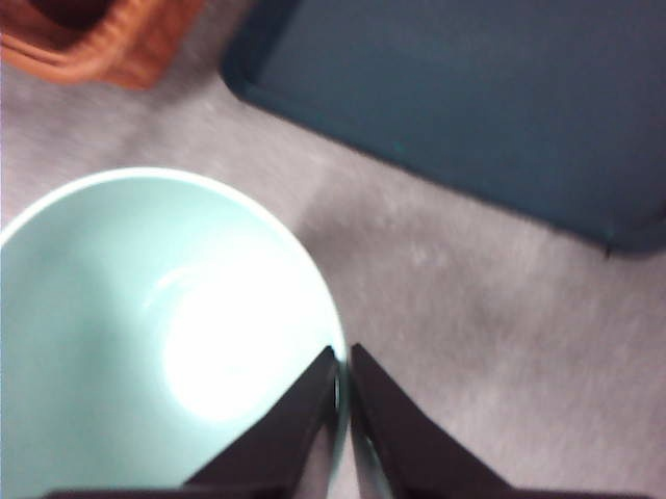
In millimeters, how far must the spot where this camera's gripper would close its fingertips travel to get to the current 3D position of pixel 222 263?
68

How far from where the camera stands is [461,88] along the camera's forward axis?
253 mm

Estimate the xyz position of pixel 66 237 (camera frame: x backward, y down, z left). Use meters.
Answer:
(-0.148, -0.003, 0.086)

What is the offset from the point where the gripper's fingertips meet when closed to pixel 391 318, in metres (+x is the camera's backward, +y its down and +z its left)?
(-0.108, 0.005, -0.024)

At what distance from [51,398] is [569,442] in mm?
201

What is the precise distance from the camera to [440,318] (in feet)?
0.741

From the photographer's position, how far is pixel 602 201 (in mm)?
221

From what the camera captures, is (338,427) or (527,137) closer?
(338,427)

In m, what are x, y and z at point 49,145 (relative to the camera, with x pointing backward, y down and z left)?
(-0.307, -0.067, 0.190)

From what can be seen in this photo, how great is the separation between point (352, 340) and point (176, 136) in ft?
0.543

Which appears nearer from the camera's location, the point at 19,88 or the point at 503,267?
the point at 503,267

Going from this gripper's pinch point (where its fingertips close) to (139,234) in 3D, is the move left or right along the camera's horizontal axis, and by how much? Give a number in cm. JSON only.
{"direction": "left", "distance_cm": 6.8}

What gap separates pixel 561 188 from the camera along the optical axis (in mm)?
227

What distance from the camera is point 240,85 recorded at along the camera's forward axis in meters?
0.282

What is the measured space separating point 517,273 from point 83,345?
18.5 cm

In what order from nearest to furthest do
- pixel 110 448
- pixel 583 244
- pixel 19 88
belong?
pixel 110 448 → pixel 583 244 → pixel 19 88

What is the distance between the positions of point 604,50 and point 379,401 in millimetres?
238

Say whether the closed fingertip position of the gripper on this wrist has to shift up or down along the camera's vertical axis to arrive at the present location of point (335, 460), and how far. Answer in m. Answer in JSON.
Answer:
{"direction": "down", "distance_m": 0.018}

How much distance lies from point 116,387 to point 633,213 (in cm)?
23.0

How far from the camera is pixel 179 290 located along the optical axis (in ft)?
0.579

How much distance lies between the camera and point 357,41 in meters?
0.276

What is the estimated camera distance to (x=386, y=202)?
0.811ft

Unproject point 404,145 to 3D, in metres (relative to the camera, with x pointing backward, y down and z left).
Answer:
(-0.250, -0.055, -0.034)

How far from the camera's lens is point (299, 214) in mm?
256

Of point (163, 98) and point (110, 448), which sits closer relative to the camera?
point (110, 448)

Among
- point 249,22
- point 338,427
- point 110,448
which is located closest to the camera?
point 338,427

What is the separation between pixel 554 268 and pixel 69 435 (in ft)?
0.680
